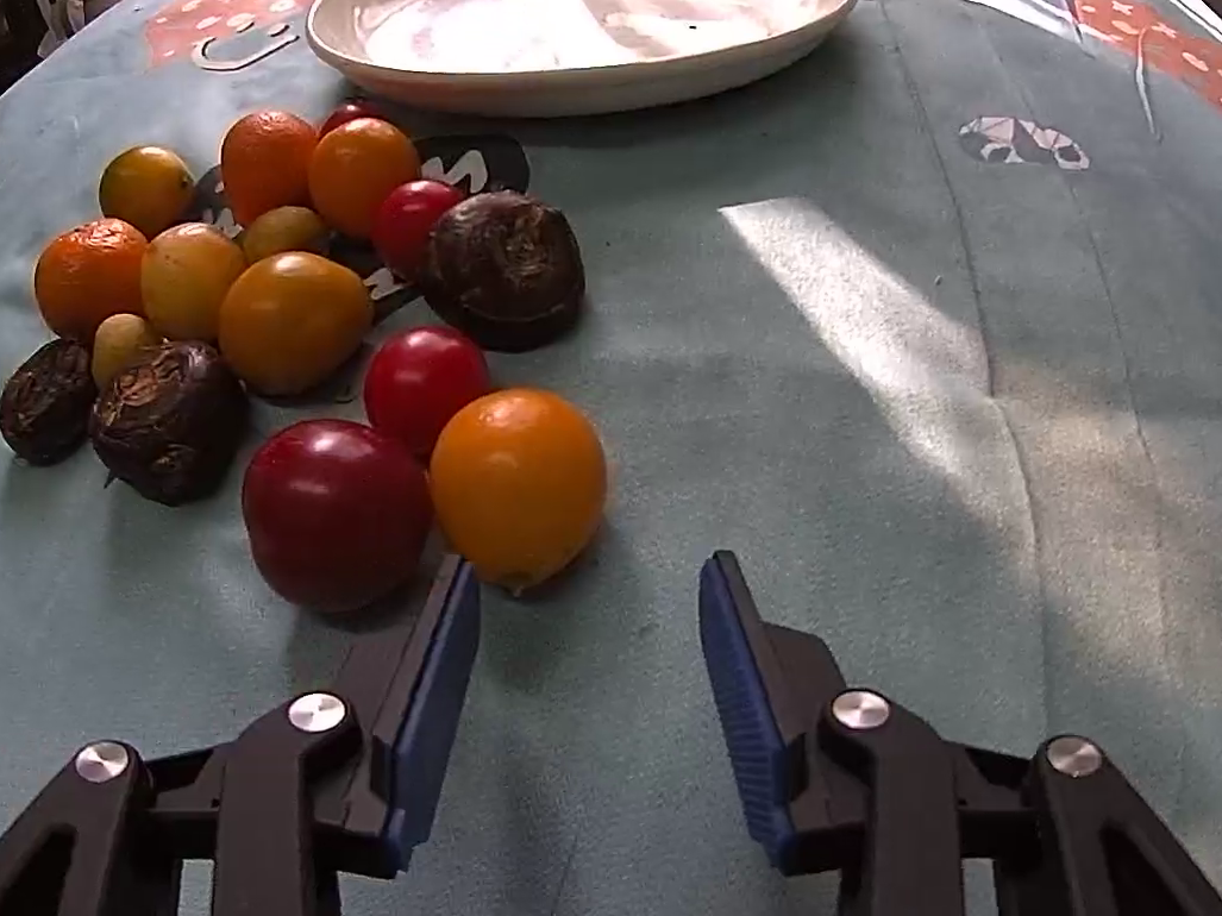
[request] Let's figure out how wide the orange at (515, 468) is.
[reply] 3.6 cm
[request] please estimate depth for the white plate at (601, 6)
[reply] 32.4 cm
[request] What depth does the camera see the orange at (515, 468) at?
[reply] 13.4 cm
